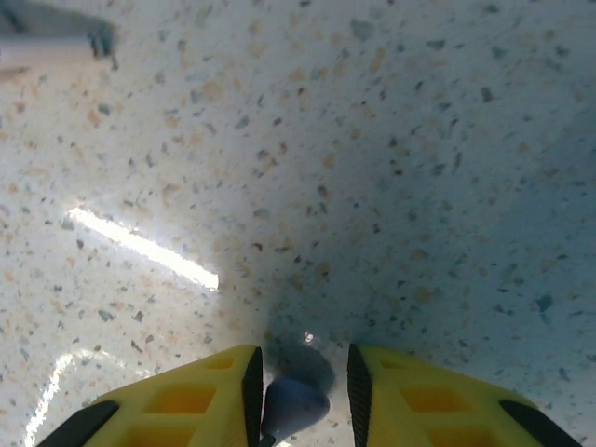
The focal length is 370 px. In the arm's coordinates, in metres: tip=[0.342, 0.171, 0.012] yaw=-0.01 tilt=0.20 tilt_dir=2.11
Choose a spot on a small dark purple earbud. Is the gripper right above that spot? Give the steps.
Small dark purple earbud: at (293, 403)
Going straight down, the gripper lands at: (305, 357)
Offset right in the image ≈ -0.002 m
Offset up in the image ≈ -0.008 m
Image right, in the arm's axes = (cos(yaw), sin(yaw)) = (cos(-0.01), sin(-0.01)) = (1.000, -0.010)
Image up, in the arm's axes = (-sin(yaw), cos(yaw)) = (0.010, 1.000)
Move = offset right * image right + offset up * image up = -0.002 * (1.000, -0.010) + (-0.008) * (0.010, 1.000) = (-0.002, -0.008) m
Target = tip + move = (0.342, 0.171) + (-0.002, -0.008) = (0.340, 0.163) m
Length of the move = sqrt((-0.002)^2 + (-0.008)^2) = 0.008 m
Lined up (within 0.02 m)? 0.008 < 0.02, so yes
